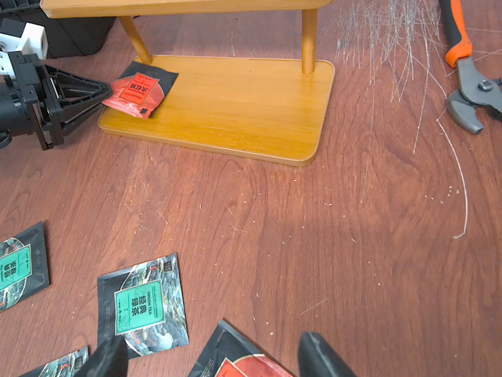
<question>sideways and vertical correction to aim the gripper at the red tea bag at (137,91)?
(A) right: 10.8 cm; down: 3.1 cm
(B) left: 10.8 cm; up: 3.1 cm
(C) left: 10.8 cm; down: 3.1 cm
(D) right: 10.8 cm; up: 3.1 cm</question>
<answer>(B) left: 10.8 cm; up: 3.1 cm</answer>
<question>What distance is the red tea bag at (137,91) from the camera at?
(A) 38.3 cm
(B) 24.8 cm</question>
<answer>(A) 38.3 cm</answer>
